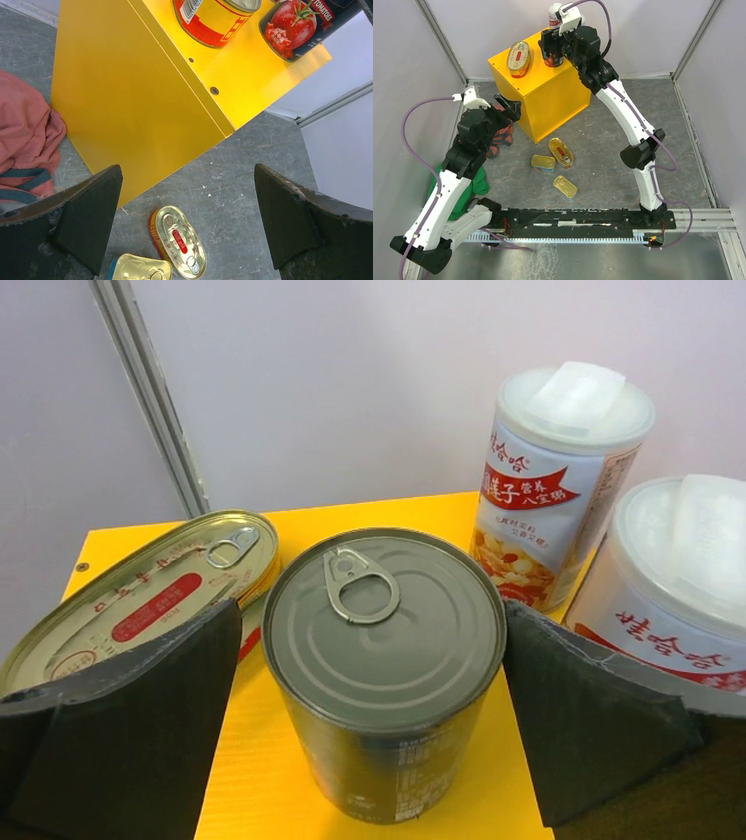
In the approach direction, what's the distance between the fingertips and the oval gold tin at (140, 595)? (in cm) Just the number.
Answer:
5.2
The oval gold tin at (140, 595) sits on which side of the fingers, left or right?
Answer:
left
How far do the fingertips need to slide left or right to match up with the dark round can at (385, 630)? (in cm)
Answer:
right by 0.5
